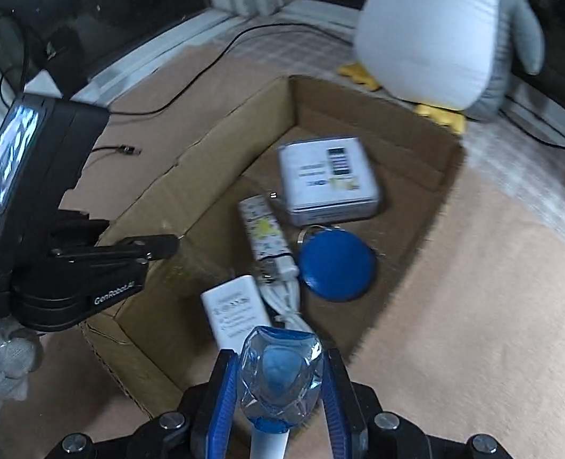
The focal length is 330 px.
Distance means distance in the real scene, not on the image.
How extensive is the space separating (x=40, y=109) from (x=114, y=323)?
0.180m

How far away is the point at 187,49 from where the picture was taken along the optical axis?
462 millimetres

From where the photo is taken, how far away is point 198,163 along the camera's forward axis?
24.6 cm

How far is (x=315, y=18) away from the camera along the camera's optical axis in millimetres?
471

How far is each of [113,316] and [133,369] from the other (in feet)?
0.235

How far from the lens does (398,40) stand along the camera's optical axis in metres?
0.280

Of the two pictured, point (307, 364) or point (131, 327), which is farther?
point (131, 327)

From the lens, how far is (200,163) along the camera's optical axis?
0.248 metres

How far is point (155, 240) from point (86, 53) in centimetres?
39.1

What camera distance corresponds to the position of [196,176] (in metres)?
0.251

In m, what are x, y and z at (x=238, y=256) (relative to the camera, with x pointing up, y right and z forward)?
(-0.020, -0.034, 0.250)

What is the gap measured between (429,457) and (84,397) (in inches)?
10.20

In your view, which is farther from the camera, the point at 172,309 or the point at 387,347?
the point at 172,309

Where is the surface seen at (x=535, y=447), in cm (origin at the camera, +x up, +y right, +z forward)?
(-15.0, 19.0, 14.6)

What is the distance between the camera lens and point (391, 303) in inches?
6.13

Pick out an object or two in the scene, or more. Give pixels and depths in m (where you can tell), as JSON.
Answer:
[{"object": "small clear-blue bottle", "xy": [278, 378]}, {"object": "charger", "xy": [233, 315], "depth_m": 0.196}, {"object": "box", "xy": [355, 114], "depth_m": 0.267}]

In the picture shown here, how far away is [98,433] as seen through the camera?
0.619 ft

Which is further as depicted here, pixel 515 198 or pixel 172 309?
pixel 515 198
